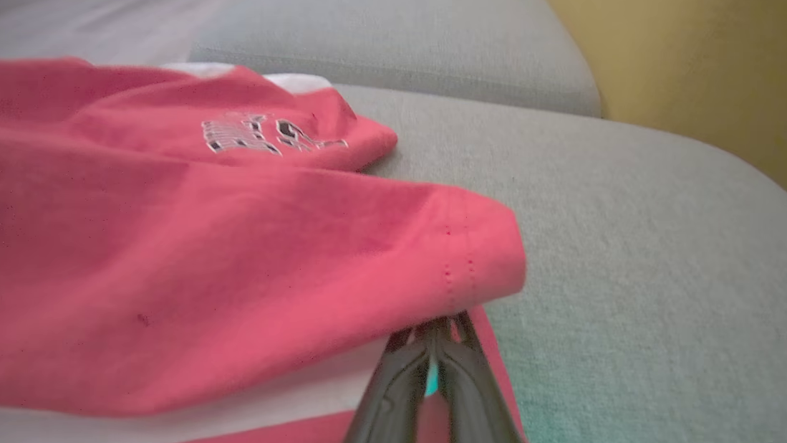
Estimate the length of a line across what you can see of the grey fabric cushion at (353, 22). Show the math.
True span: about 47.8 cm
Edge pixels: (229, 6), (578, 51)
Apparent span = sqrt((578 - 229)^2 + (51 - 6)^2) = 352 px
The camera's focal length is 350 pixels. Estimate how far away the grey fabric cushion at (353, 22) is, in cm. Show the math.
Distance = focal length * true span / apparent span = 350 * 47.8 / 352 = 47.5 cm
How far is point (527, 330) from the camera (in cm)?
15.5
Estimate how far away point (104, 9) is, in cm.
133.6
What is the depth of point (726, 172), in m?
0.293
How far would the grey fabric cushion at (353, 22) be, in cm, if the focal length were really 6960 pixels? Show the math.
Distance = focal length * true span / apparent span = 6960 * 47.8 / 352 = 945.1 cm
